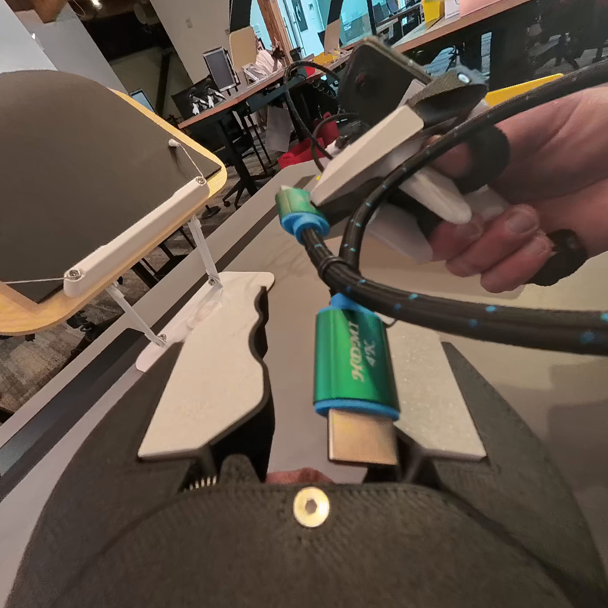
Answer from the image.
distance from camera to the spot at pixel [183, 211], in m? Return JSON.
=> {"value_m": 0.373}
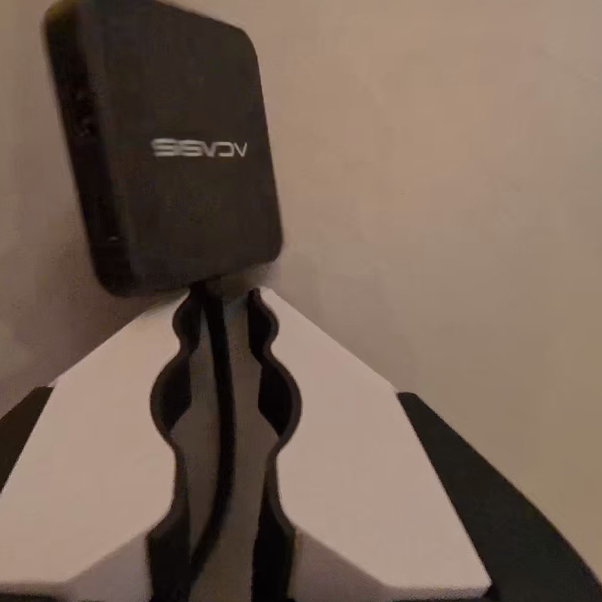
distance from camera to the spot at pixel [413, 9], in m? Return JSON.
=> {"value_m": 0.181}
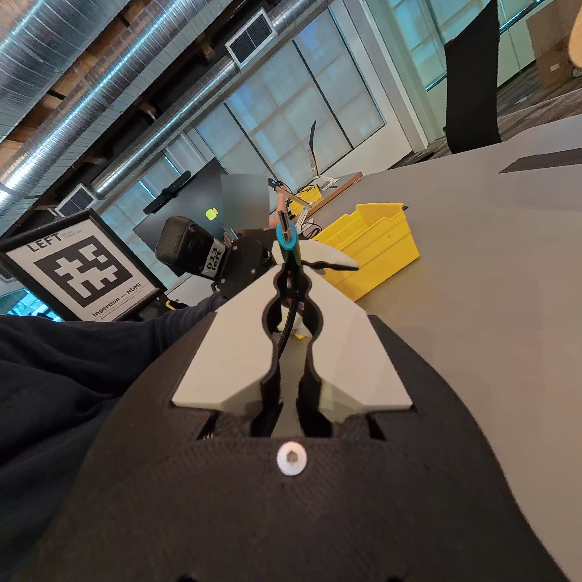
distance from camera to the spot at pixel [91, 193], in m? Return JSON.
=> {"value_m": 3.960}
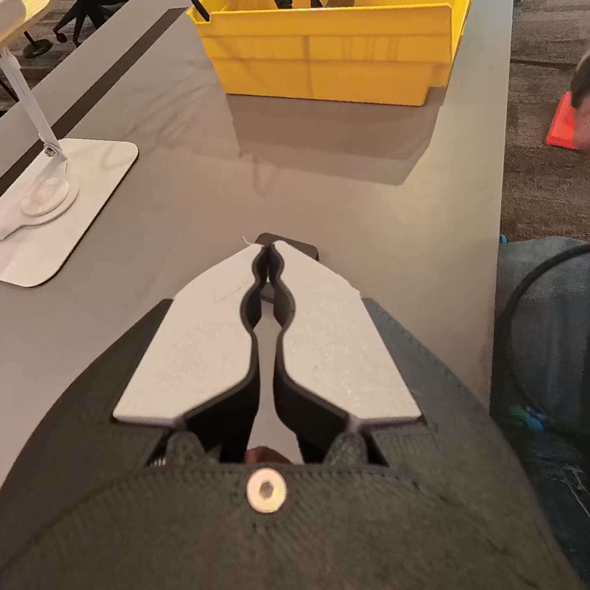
distance from camera to the spot at pixel [481, 421], in m? Return JSON.
=> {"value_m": 0.068}
